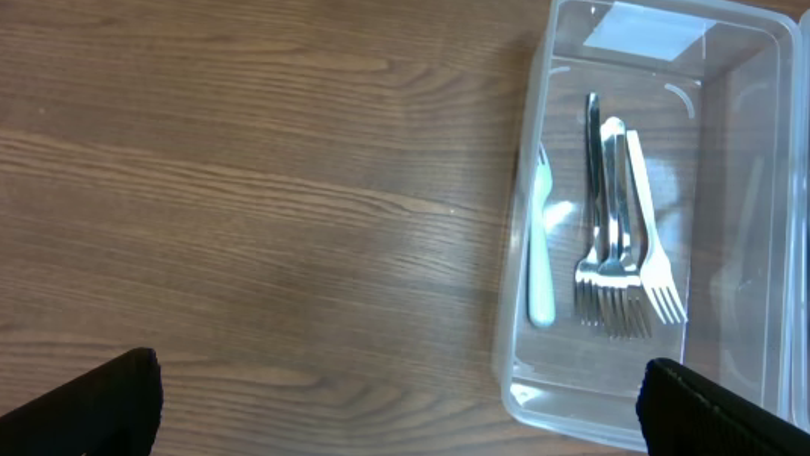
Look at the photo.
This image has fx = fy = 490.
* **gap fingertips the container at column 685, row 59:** 0.441 meters
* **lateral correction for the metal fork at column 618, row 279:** right
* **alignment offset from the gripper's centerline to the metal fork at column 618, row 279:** right: 0.182 meters / down: 0.170 meters
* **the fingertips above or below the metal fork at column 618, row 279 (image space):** below
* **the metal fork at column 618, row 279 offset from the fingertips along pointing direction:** 0.273 meters
